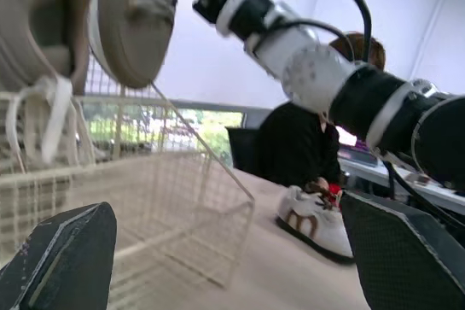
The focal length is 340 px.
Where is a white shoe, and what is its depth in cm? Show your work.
Position in the image: (306, 217)
Edge pixels: (308, 244), (333, 205)
Apparent size = √((333 - 308)² + (244 - 205)²) = 46 px
Real size ≈ 7.0 cm
Distance = focal length · real size / apparent size = 340 · 7.0 / 46 = 51.7 cm
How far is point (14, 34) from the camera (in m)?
0.235
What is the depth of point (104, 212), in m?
0.089
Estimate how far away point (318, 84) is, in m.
0.305
